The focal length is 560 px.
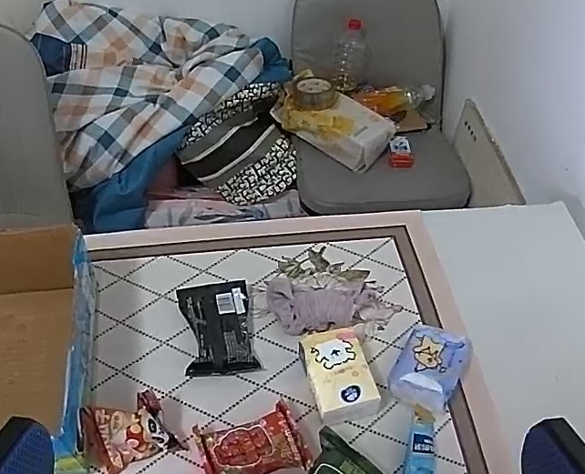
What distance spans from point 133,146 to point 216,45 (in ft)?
1.04

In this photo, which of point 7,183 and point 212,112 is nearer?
point 7,183

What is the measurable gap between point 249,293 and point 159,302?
11.3 centimetres

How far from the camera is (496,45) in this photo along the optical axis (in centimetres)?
113.0

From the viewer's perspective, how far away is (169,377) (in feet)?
2.01

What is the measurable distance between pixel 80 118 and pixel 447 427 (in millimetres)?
950

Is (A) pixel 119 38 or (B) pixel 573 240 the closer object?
(B) pixel 573 240

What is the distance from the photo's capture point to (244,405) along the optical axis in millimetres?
596

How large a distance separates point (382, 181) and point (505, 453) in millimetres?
788

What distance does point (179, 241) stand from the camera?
0.74m

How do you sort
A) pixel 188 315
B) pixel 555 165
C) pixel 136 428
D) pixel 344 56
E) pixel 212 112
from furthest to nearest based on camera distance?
pixel 344 56, pixel 212 112, pixel 555 165, pixel 188 315, pixel 136 428

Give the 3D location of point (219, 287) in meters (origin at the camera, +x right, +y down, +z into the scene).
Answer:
(-0.089, 0.060, 0.674)

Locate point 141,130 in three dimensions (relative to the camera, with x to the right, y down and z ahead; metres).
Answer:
(-0.319, -0.228, 1.152)

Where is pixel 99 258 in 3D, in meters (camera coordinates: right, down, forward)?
(-0.254, 0.028, 0.713)

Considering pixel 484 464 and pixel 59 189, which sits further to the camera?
pixel 59 189

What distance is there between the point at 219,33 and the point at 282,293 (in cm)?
85.8

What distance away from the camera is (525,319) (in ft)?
2.27

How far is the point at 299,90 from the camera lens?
1307 mm

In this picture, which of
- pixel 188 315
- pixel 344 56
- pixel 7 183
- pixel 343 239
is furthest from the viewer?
pixel 344 56

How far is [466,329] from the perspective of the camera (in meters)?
0.68

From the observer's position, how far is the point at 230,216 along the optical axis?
129.9 centimetres

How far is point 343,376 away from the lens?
57.9 cm

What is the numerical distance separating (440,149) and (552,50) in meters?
0.47
